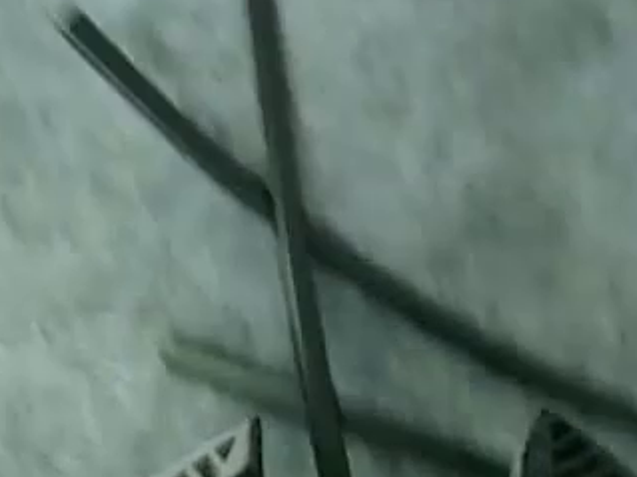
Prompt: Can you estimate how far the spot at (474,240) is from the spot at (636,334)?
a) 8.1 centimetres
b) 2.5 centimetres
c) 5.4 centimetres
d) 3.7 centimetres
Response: d) 3.7 centimetres

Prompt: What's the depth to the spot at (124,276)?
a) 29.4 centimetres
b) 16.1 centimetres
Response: b) 16.1 centimetres

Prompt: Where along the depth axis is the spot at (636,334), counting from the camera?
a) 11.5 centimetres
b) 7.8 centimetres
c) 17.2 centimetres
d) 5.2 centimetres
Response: c) 17.2 centimetres

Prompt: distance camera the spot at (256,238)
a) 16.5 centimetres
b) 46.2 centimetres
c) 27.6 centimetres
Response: a) 16.5 centimetres

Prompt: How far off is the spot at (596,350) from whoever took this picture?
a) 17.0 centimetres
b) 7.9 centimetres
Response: a) 17.0 centimetres

